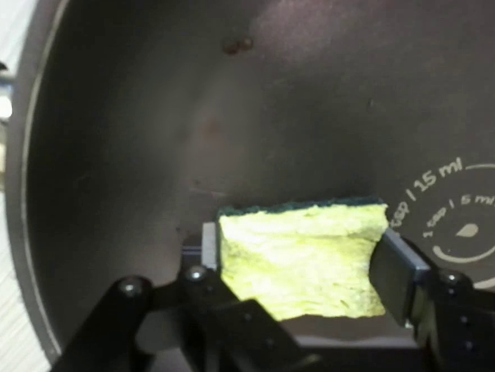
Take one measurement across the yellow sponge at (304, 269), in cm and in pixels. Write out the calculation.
True size ≈ 4.3 cm
Edges: (302, 204), (306, 314)
Size in the image = √((306 − 302)² + (314 − 204)²) = 110 px
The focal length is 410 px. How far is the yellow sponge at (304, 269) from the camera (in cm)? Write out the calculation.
Distance from the camera = focal length × true size / size in the image = 410 × 4.3 / 110 = 16.0 cm
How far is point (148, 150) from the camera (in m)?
0.166
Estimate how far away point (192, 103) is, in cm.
15.6
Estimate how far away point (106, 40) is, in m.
0.128
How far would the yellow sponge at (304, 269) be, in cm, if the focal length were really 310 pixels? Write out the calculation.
Distance from the camera = focal length × true size / size in the image = 310 × 4.3 / 110 = 12.1 cm
